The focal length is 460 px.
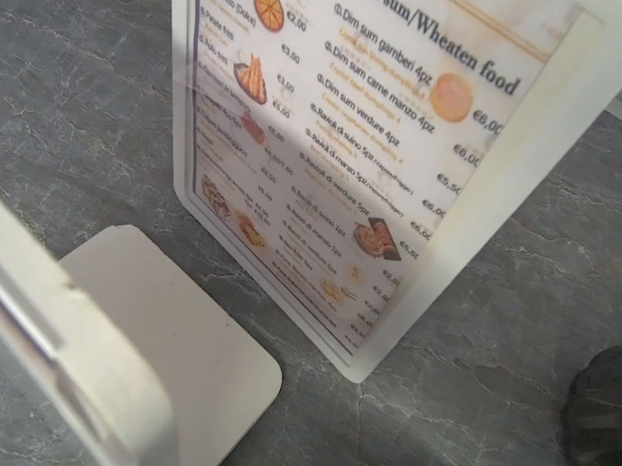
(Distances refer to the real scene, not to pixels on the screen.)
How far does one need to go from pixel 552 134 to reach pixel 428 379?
0.590 ft

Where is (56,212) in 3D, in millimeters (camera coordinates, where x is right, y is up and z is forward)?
(-169, 12, 303)

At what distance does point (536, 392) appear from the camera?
0.271 m

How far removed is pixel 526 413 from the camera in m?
0.266

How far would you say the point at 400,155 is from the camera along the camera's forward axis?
0.545 feet

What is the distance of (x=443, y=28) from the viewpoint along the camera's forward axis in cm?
13.4

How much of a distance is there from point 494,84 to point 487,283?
7.54 inches

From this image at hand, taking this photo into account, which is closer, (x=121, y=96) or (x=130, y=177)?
(x=130, y=177)

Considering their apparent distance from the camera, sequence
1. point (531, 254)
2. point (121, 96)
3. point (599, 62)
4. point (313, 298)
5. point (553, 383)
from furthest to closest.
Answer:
1. point (121, 96)
2. point (531, 254)
3. point (553, 383)
4. point (313, 298)
5. point (599, 62)

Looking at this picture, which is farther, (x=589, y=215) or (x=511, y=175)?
(x=589, y=215)

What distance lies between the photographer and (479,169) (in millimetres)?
147

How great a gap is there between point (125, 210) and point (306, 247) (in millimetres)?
145

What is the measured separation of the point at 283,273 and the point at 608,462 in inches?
7.41

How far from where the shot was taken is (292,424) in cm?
25.7

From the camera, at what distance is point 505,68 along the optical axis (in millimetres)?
127

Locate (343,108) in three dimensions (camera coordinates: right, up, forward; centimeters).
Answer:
(1.2, 4.3, 17.4)

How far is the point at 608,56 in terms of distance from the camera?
0.355 feet

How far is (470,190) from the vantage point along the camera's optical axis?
15.2 cm

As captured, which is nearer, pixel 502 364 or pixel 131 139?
pixel 502 364

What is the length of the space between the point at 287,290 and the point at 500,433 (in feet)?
0.475

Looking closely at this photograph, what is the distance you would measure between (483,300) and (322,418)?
0.405 feet

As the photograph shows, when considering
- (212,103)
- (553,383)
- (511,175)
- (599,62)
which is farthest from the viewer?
(553,383)

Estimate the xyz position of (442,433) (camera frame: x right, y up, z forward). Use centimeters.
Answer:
(7.5, -10.8, 25.9)
